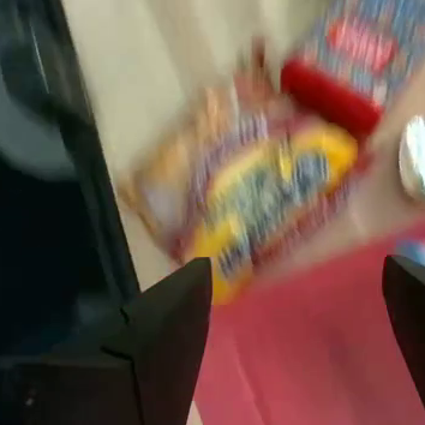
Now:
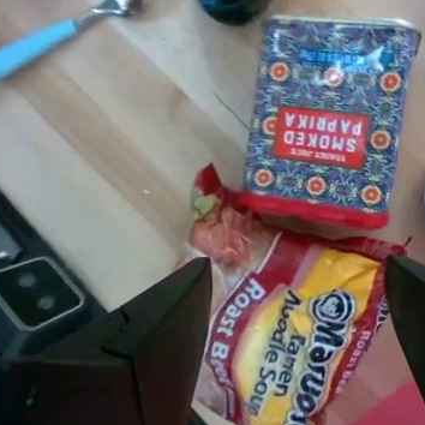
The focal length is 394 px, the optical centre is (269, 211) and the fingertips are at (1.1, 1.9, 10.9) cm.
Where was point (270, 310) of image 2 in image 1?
[266, 147]
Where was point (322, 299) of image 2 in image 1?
[307, 154]
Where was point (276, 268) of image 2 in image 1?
[284, 119]
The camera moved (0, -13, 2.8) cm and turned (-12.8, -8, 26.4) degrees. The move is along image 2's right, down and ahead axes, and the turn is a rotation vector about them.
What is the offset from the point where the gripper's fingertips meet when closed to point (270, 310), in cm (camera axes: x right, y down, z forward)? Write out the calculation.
Match in image 1: (266, 147)
Lens distortion: small
Without the rotation = (266, 147) rotated by (12.8, 8, -26.4) degrees = (270, 50)
Disparity in y = 50 − 310 = -260 px
Pixels from centre = 50 − 211 = -161 px
Depth = (focal length × move down − pixels from centre × move ahead) ÷ disparity = (394 × (-13) − (-161) × 2.8) ÷ (-260) = (-5122 − (-450.8)) ÷ (-260) = -4671.2 ÷ (-260) = 18.0 cm
Right of the camera = (x − centre x) × depth ÷ focal length = (270 − 269) × 18.0 ÷ 394 = 0.0 cm
Down from the camera = (y − centre y) × depth ÷ focal length = (310 − 211) × 18.0 ÷ 394 = 4.5 cm
From the fingertips = (right, down, depth) − fingertips = (0.0, 4.5, 18.0) − (1.1, 1.9, 10.9) = (-1.1, 2.6, 7.1) cm
Would the fingertips close on that exact spot? no
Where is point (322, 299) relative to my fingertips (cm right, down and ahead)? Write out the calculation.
Match in image 1: (307, 154)
Lens distortion: small
Without the rotation = (307, 154) rotated by (12.8, 8, -26.4) degrees = (313, 35)
Disparity in y = 35 − 299 = -264 px
Pixels from centre = 35 − 211 = -176 px
Depth = (focal length × move down − pixels from centre × move ahead) ÷ disparity = (394 × (-13) − (-176) × 2.8) ÷ (-264) = (-5122 − (-492.8)) ÷ (-264) = -4629.2 ÷ (-264) = 17.5 cm
Right of the camera = (x − centre x) × depth ÷ focal length = (322 − 269) × 17.5 ÷ 394 = 2.4 cm
Down from the camera = (y − centre y) × depth ÷ focal length = (299 − 211) × 17.5 ÷ 394 = 3.9 cm
From the fingertips = (right, down, depth) − fingertips = (2.4, 3.9, 17.5) − (1.1, 1.9, 10.9) = (1.3, 2.0, 6.6) cm
Would the fingertips close on that exact spot? no
